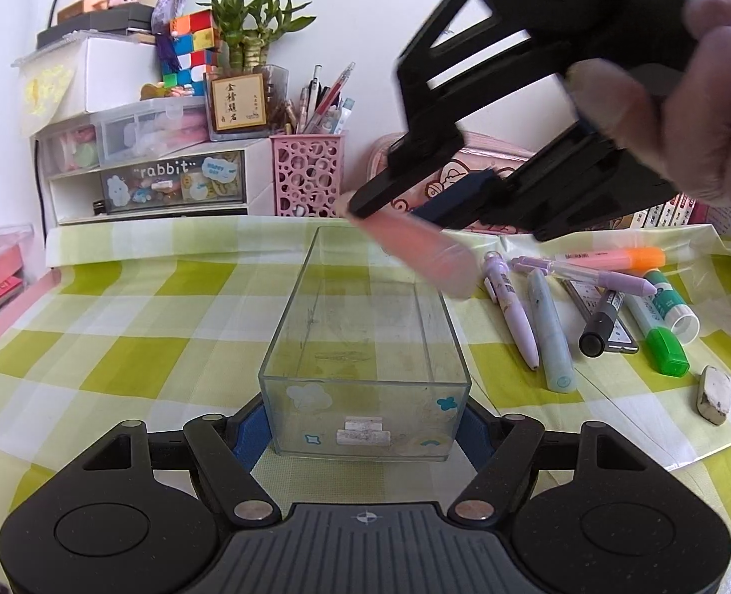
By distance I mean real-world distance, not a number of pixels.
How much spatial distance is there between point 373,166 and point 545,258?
0.19m

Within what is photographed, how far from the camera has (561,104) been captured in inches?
15.24

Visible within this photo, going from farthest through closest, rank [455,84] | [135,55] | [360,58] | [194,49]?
[360,58], [194,49], [135,55], [455,84]

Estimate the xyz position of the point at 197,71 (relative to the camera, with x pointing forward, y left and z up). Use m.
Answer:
(0.316, 0.178, 0.242)

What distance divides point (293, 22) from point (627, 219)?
0.40 meters

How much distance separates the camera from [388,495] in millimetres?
128

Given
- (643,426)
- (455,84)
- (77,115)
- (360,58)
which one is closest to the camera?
(455,84)

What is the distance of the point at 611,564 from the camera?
0.123 feet

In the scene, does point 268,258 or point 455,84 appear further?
point 268,258

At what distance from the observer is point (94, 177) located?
0.28 meters

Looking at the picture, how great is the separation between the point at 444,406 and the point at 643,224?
320 mm

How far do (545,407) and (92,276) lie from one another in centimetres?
37.2

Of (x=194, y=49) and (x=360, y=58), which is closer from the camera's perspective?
(x=194, y=49)

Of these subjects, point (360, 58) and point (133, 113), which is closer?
point (133, 113)

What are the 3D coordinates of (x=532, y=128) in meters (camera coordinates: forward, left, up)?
(0.406, -0.211, 0.215)

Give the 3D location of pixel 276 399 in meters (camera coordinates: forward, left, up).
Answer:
(0.118, 0.029, -0.034)

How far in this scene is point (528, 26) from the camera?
0.280 feet

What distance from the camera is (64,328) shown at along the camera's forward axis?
0.21 metres

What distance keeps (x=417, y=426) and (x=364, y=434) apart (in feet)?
0.06

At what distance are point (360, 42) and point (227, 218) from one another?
0.26m

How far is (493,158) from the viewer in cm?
34.2

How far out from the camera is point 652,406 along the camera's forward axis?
0.16 m

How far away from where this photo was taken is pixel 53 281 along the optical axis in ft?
0.89
